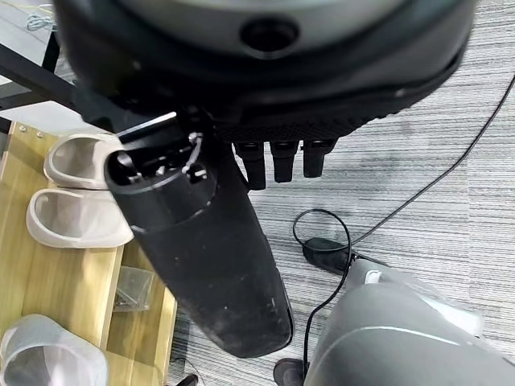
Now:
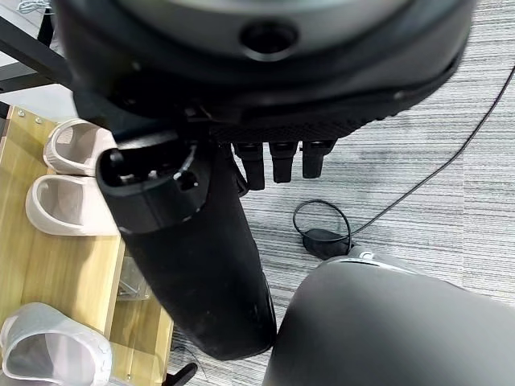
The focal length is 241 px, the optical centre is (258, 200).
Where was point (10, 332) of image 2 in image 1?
[9, 344]
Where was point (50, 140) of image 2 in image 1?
[49, 154]
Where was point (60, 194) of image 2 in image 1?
[59, 207]
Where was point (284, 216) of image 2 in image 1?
[284, 225]
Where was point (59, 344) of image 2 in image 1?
[57, 357]
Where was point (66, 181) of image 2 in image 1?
[64, 194]
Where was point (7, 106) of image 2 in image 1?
[9, 122]
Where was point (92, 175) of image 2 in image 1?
[90, 187]
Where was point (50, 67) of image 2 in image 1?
[43, 86]
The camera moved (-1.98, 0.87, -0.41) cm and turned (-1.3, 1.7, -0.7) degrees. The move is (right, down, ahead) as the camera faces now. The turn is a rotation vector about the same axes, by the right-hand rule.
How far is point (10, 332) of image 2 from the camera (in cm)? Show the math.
Match in image 1: (9, 344)
Lens distortion: too large to triangulate
Depth ≈ 37.7 cm
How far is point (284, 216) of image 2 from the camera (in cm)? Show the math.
Match in image 1: (284, 225)
Lens distortion: small
Without the rotation = (284, 225) rotated by (1.3, -1.7, 0.7) degrees = (276, 220)
Shift in x = 276 - 284 = -8 px, too small to triangulate
Depth ≈ 61.7 cm
